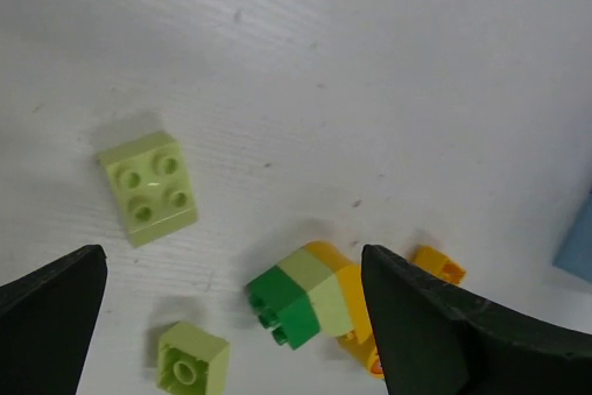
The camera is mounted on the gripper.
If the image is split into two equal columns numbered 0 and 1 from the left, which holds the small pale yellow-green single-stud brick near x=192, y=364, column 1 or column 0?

column 0

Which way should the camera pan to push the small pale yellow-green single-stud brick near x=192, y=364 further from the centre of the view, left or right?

right

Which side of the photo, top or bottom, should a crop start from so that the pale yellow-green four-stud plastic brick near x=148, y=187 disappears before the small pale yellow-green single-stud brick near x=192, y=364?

top

